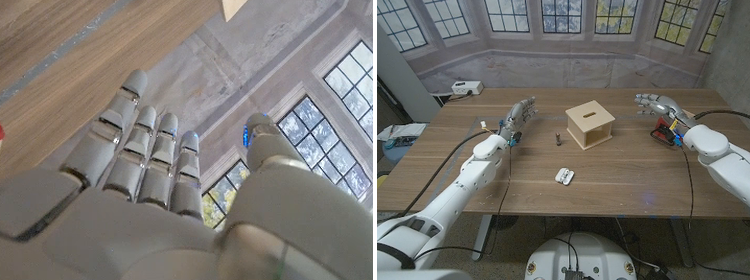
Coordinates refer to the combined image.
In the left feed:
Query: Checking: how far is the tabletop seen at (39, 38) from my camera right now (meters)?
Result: 0.238
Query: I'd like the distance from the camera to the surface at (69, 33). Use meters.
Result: 0.269
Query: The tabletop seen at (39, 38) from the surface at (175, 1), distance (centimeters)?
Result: 24.9
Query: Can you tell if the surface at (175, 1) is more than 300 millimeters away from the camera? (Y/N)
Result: Y
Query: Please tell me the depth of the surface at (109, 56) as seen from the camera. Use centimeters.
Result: 37.7
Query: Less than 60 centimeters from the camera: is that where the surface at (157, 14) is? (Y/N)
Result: Y
